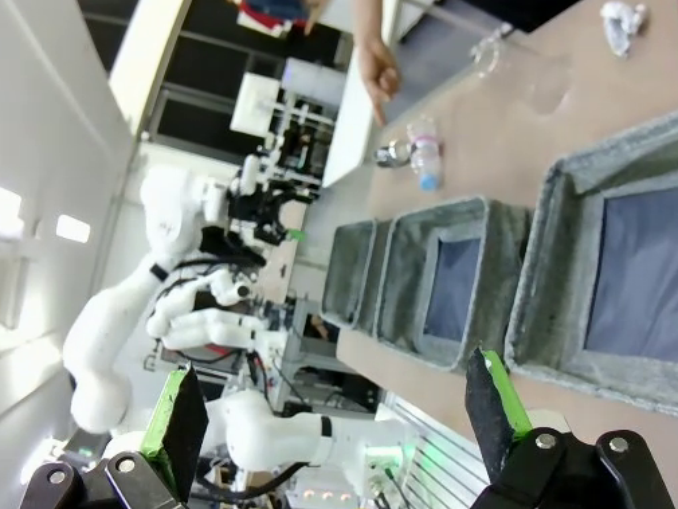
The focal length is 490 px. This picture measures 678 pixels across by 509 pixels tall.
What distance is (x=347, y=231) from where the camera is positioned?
3.862 ft

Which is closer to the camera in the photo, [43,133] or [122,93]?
[43,133]

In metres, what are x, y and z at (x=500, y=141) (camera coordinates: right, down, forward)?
(0.245, -0.169, 0.705)

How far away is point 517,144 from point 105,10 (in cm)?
605.1

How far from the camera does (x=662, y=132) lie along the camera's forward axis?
1.076 feet

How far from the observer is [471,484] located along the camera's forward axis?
78.3cm

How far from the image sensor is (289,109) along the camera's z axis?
502.2 cm

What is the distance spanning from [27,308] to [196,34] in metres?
3.831

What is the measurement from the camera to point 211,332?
2297 millimetres

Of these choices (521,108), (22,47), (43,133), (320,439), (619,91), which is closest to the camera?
(619,91)

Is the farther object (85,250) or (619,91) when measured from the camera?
(85,250)

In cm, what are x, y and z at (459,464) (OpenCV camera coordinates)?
(22.6, 38.7, 83.6)

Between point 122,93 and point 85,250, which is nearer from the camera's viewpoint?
point 85,250

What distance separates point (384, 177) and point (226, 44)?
5097 mm

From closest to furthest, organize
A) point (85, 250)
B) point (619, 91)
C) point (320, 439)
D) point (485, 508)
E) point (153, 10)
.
point (485, 508), point (619, 91), point (320, 439), point (85, 250), point (153, 10)

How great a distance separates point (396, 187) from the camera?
1.094 meters

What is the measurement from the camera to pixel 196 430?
12.6cm

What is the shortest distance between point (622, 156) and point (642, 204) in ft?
0.200

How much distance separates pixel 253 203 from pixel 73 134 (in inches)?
133.66

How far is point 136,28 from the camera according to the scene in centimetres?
511.3

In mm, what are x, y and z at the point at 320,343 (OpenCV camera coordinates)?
(-106, 511, 2802)

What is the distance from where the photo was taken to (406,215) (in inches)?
31.42

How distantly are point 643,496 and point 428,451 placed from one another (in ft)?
3.143
